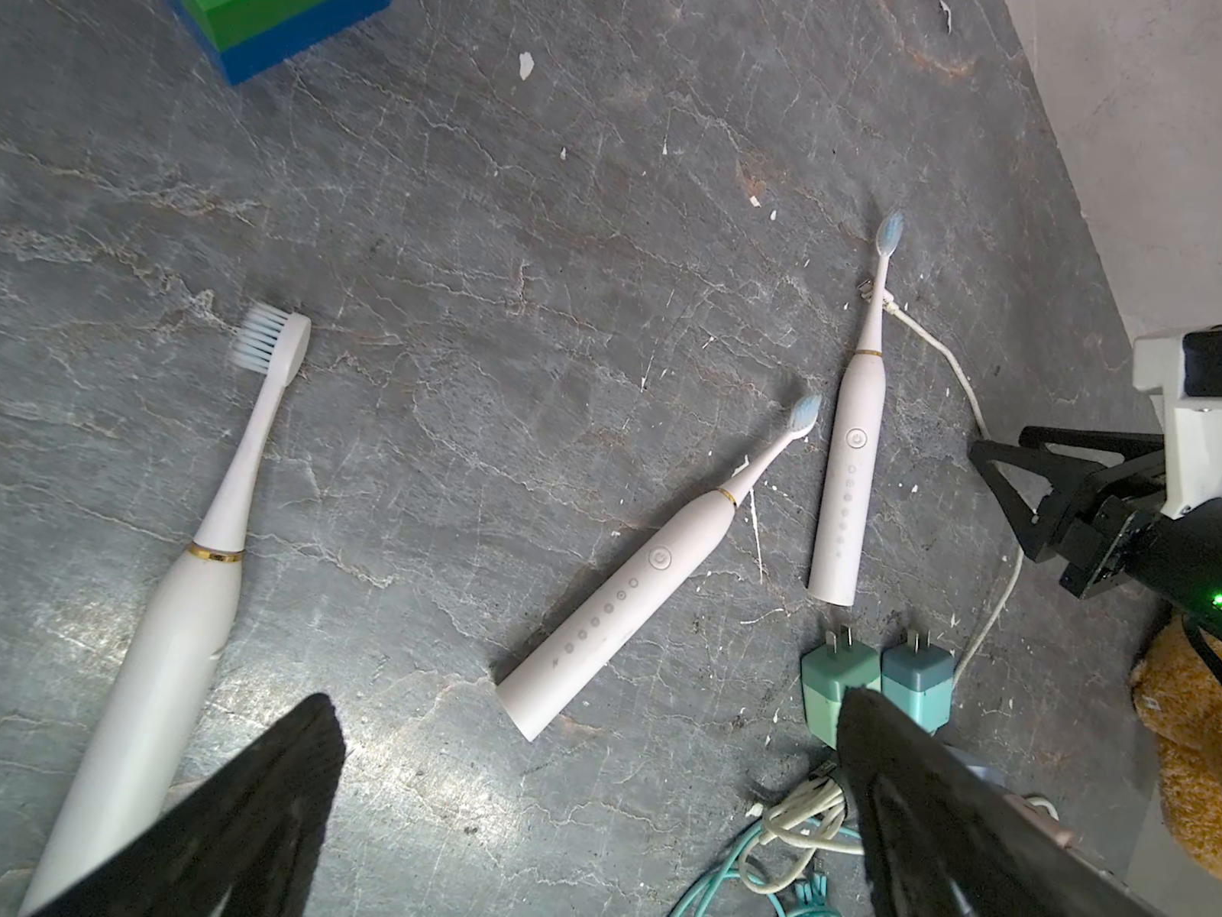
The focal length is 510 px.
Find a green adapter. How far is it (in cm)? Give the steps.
Pixel: (836, 666)
Edges: (805, 719), (863, 643)
Apparent size = √((863 − 805)² + (719 − 643)²) = 96 px
True size ≈ 5.4 cm
Depth = focal length × true size ÷ apparent size = 510 × 5.4 ÷ 96 = 28.7 cm
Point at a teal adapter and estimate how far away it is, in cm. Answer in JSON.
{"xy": [918, 666], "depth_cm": 32.7}
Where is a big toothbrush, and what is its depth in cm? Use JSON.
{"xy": [862, 390], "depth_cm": 29.3}
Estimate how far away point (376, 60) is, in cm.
18.8
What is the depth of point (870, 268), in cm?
31.5
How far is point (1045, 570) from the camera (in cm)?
44.0
